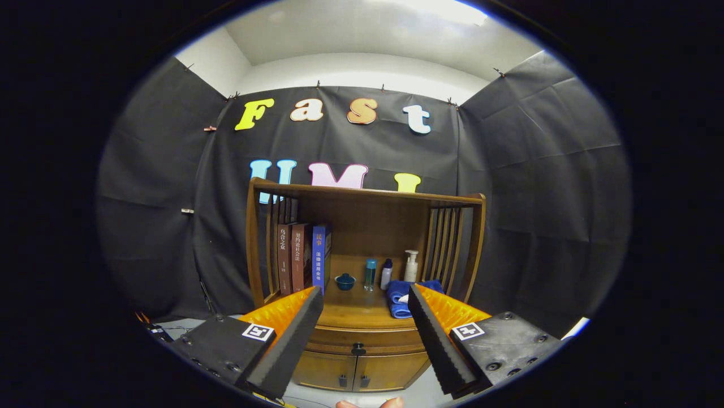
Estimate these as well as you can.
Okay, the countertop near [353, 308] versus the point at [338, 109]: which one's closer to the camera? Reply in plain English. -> The countertop near [353, 308] is closer to the camera.
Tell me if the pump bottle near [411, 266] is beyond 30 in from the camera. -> No
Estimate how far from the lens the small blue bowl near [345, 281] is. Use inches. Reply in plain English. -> That's 24.1 in.
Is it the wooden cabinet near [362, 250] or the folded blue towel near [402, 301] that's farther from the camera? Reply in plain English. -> The wooden cabinet is farther.
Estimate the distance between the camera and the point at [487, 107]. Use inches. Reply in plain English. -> Close to 31.6 in.
